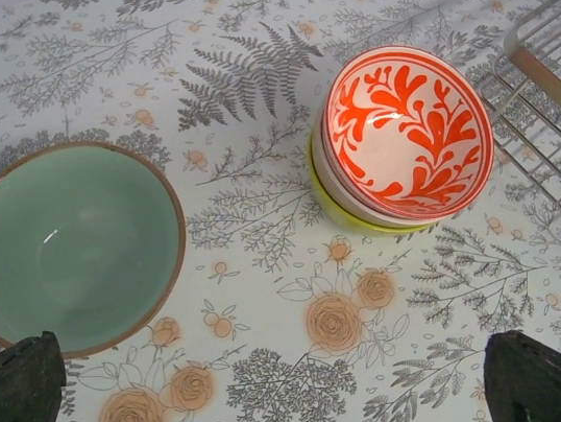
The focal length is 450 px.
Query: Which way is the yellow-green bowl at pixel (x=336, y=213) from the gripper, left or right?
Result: right
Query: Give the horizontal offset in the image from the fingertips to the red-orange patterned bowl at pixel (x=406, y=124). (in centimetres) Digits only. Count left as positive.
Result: -10.0
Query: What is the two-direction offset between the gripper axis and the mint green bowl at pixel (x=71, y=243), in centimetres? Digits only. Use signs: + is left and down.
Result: 12.2, 7.3
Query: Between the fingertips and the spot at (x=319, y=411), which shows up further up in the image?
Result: the fingertips
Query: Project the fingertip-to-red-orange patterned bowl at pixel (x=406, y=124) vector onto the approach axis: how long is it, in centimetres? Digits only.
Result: 25.0
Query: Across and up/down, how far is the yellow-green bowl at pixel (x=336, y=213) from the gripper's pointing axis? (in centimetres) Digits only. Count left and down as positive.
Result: -4.6, 7.0
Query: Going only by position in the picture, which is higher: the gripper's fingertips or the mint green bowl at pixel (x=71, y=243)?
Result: the mint green bowl at pixel (x=71, y=243)
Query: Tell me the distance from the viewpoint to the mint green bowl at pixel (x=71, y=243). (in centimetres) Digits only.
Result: 27.9
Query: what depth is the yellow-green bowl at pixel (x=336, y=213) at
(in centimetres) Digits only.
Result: 31.0
